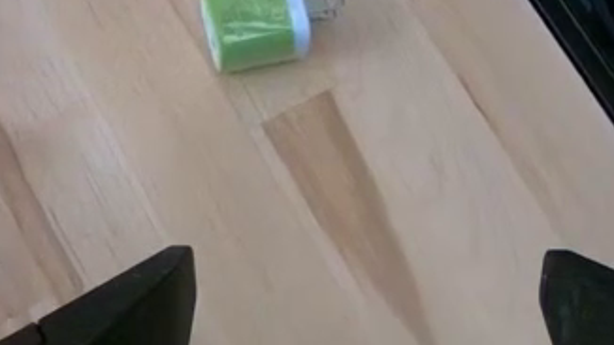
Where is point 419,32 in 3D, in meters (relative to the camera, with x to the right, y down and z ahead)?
(0.047, -0.059, 0.257)

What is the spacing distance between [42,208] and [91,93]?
1.82 inches

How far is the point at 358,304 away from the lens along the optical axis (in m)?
0.225

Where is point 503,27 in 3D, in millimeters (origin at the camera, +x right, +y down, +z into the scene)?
(85, -63, 264)

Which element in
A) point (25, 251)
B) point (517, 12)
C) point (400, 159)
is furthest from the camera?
point (517, 12)

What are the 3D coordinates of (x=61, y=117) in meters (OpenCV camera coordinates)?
(-0.091, -0.020, 0.226)

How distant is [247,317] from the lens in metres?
0.218

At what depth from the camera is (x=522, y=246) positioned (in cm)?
24.1

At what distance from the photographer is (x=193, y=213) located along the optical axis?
224mm

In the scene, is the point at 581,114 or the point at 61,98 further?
the point at 581,114

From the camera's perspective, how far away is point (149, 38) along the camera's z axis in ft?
0.783

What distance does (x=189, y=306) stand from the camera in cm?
10.4

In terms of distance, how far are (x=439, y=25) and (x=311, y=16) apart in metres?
0.056

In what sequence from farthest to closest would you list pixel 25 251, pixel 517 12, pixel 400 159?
pixel 517 12
pixel 400 159
pixel 25 251

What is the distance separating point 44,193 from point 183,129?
2.15 inches

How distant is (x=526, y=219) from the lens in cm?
24.4

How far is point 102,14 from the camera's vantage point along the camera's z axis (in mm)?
238

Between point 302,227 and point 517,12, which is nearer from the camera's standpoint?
point 302,227

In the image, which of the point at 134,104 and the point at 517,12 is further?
the point at 517,12

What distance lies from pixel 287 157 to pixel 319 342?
70 millimetres

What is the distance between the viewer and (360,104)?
24.5 centimetres

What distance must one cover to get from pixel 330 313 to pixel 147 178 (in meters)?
0.084

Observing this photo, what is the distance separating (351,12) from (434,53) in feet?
0.127
